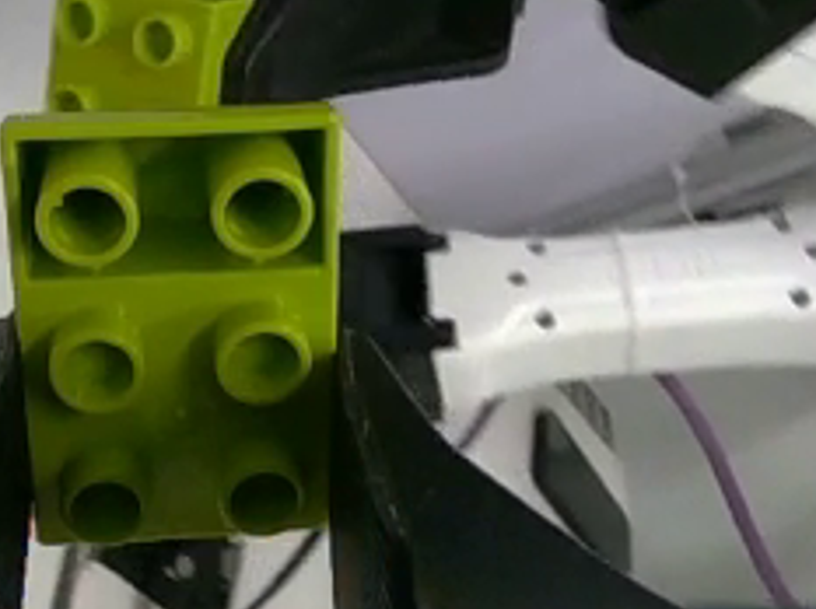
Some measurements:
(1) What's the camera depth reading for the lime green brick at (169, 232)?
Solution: Approximately 13.2 cm.
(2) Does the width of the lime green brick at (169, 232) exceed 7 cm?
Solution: No.
